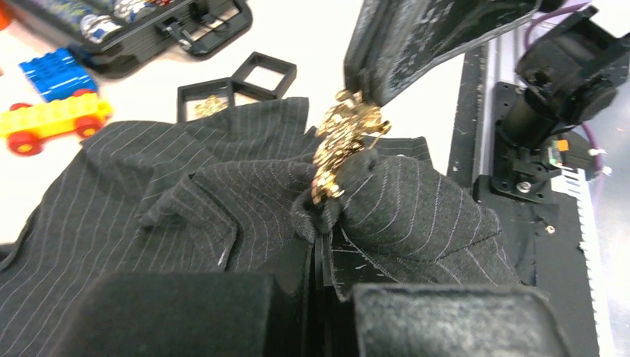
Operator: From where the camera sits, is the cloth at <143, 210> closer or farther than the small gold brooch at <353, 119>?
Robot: farther
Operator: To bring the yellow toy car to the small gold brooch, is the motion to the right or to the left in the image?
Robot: right
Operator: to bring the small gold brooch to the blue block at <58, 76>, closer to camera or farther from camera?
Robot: farther
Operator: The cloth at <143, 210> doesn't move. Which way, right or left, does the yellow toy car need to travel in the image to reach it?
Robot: right
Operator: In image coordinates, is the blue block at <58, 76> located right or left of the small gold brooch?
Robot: left
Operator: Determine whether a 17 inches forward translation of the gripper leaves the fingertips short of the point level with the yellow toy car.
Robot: Nope.
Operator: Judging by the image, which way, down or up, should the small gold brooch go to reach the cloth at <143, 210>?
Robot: down
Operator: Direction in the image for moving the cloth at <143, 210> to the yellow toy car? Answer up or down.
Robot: up
